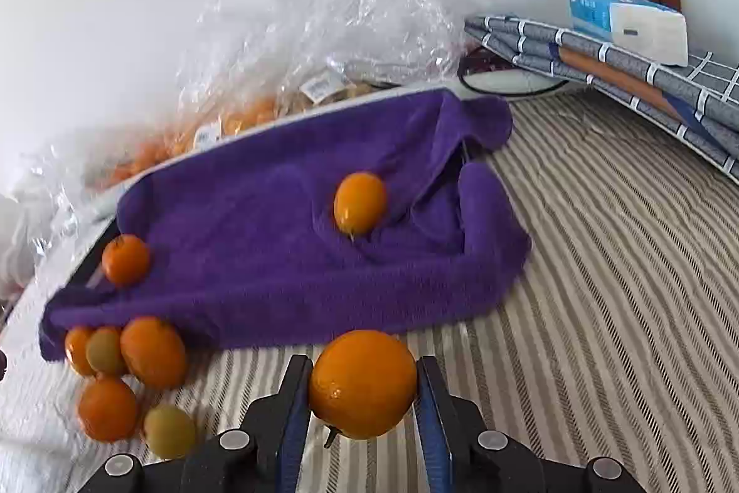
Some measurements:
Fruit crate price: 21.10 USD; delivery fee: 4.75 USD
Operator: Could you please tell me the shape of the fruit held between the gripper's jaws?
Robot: The fruit held by the gripper is roundish.
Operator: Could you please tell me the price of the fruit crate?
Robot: The fruit crate costs 21.10 USD.
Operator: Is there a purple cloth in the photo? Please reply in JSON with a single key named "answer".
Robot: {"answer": "yes"}
Operator: Across, is the oval kumquat-like fruit at column 359, row 204 bigger than 1.3 centimeters? Format: JSON
Robot: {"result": true}
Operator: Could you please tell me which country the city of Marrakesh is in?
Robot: Marrakesh is in Morocco.
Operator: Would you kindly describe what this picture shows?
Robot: A gripper holds an orange fruit above a striped cloth, with more orange and brownish-green fruits around a purple towel and clear plastic bags behind it.
